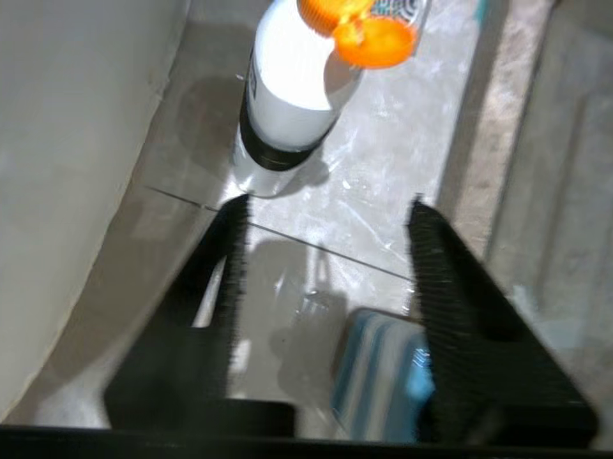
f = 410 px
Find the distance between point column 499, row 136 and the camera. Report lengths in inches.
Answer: 16.1 in
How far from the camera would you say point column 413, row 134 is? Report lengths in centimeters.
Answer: 46.3 cm
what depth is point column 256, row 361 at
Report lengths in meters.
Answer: 0.403 m
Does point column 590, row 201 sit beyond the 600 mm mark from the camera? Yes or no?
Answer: no
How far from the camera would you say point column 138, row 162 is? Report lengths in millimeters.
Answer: 397 mm
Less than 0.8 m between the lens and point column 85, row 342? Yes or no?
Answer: yes
